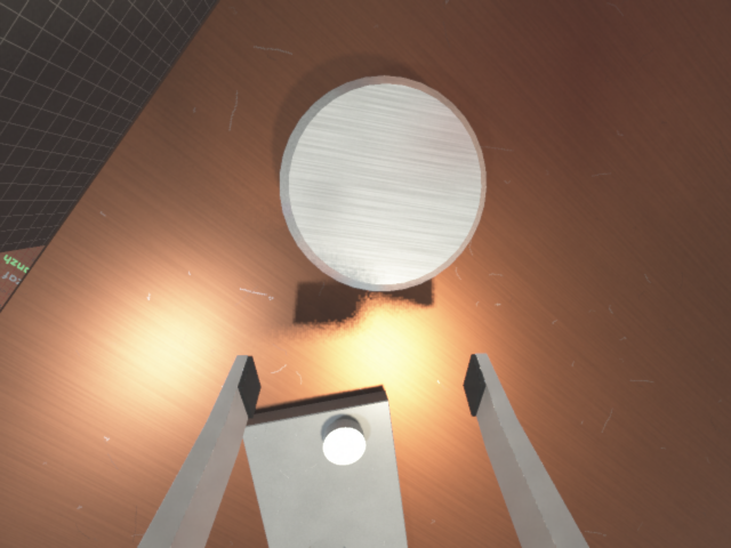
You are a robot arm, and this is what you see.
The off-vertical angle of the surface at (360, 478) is 90 degrees.
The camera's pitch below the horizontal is 76 degrees.
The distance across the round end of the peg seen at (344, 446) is 2.2 centimeters.
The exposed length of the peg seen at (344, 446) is 0.7 centimeters.
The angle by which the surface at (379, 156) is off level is 0 degrees.
